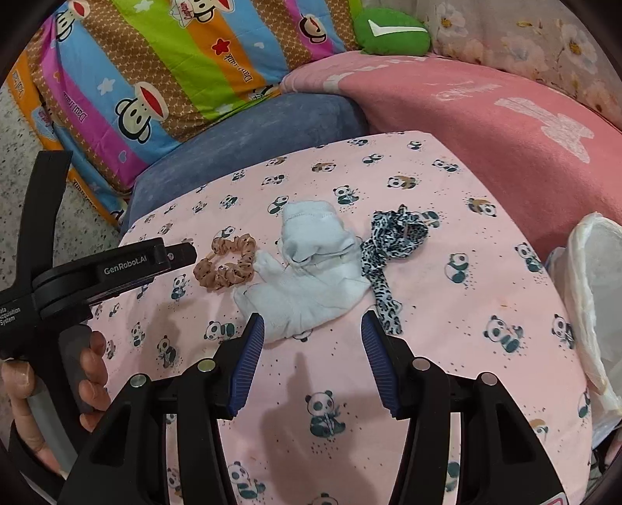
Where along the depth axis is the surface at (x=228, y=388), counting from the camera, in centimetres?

6.9

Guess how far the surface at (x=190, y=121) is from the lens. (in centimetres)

67.0

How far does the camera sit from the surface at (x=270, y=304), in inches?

7.1

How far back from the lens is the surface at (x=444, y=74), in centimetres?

41.7

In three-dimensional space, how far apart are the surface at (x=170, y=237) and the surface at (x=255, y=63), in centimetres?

75.2

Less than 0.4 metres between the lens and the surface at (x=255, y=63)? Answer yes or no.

No.

